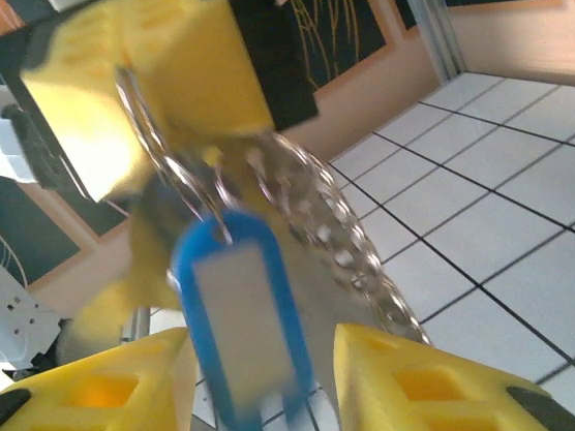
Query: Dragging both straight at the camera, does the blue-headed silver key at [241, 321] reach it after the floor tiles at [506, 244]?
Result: No.
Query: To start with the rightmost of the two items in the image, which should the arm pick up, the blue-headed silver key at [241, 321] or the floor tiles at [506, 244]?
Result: The floor tiles.
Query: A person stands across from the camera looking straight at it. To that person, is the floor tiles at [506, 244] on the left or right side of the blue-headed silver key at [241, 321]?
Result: Left.
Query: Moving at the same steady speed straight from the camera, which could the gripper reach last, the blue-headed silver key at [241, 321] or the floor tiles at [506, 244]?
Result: The floor tiles.
